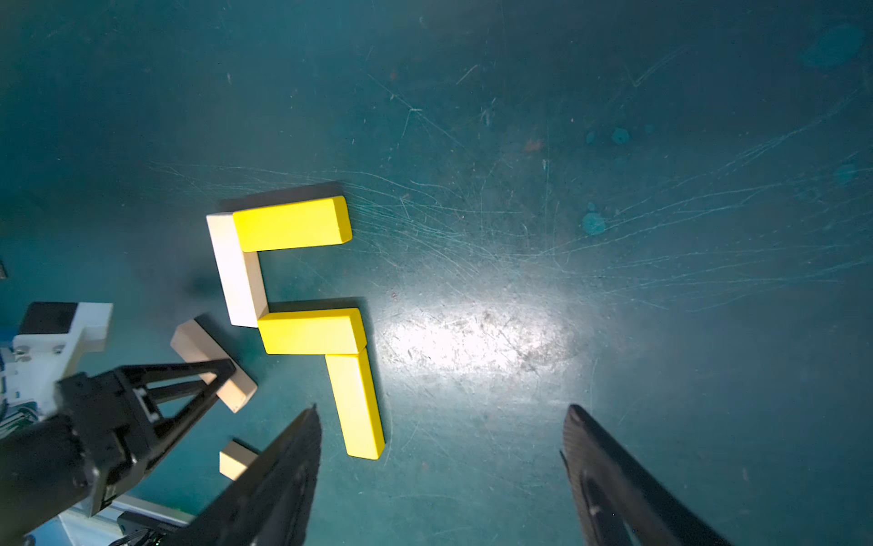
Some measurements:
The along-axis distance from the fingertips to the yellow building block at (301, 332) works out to 12.7 centimeters.
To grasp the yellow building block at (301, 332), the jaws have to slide left.
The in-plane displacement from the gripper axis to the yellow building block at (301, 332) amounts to 10.4 centimeters to the left and 6.1 centimeters down.
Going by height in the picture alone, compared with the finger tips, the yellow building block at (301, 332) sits higher.
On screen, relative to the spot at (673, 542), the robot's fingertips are higher.
